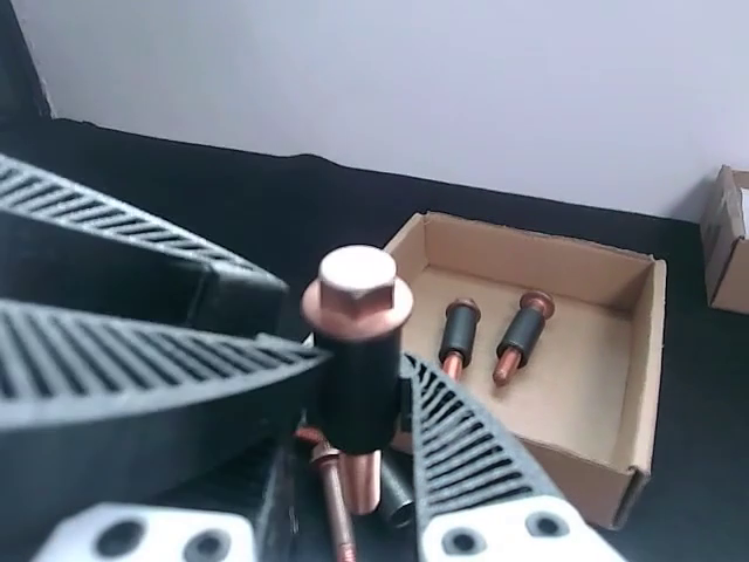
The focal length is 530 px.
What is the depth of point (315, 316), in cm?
10.3
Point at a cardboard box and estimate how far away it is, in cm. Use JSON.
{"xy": [723, 217], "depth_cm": 34.7}
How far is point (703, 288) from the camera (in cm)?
34.7
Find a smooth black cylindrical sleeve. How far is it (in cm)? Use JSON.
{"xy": [527, 327], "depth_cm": 29.1}
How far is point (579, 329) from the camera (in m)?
0.314
